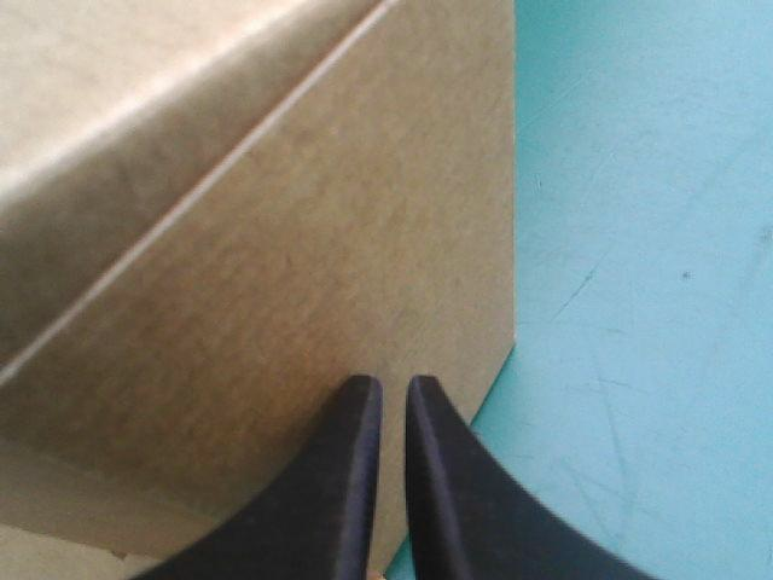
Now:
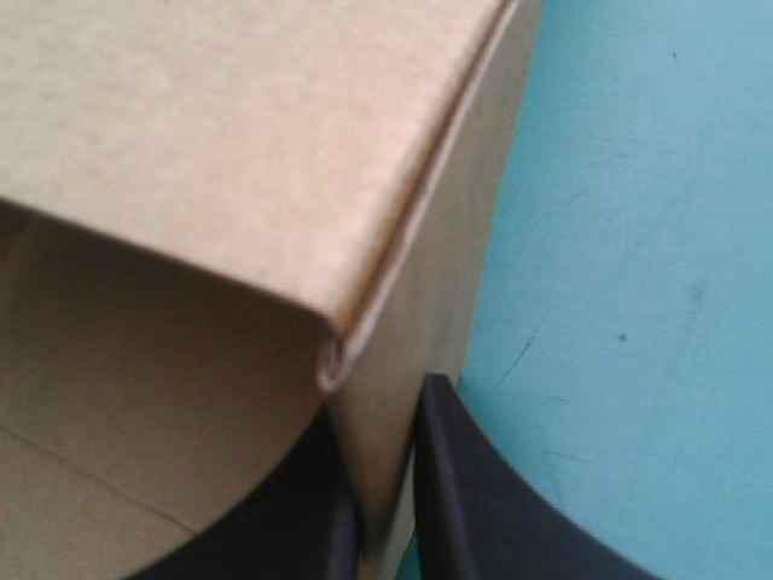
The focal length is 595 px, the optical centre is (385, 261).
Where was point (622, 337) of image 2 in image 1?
[685, 275]
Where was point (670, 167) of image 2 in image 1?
[745, 108]
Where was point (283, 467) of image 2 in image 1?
on the gripper
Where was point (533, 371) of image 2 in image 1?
[592, 304]
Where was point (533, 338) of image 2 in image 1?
[593, 272]
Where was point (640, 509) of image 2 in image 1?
[695, 438]
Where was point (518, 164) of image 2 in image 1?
[586, 100]
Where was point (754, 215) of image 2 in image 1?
out of view
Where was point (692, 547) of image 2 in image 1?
[745, 477]
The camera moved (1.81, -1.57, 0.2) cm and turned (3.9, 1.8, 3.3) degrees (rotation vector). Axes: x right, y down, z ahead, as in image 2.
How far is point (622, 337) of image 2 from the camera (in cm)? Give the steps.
In image 1: (685, 275)
Lens distortion: small
With the camera's turn undone = (685, 275) rotated by (-3.9, -1.8, -3.3) degrees = (664, 299)
Disparity in x = 664 - 622 = 42 px
Pixels from centre = 664 - 385 = 279 px
Depth = (focal length * move right - pixels from centre * move ahead) / disparity = (595 * 1.81 - 279 * 0.2) / 42 = (1076.95 - 55.8) / 42 = 1021.15 / 42 = 24.3 cm
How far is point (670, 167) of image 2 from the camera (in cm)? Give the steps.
In image 1: (745, 108)
Lens distortion: small
With the camera's turn undone = (745, 108) rotated by (-3.9, -1.8, -3.3) degrees = (707, 134)
Disparity in x = 707 - 670 = 37 px
Pixels from centre = 707 - 385 = 322 px
Depth = (focal length * move right - pixels from centre * move ahead) / disparity = (595 * 1.81 - 322 * 0.2) / 37 = (1076.95 - 64.4) / 37 = 1012.55 / 37 = 27.4 cm
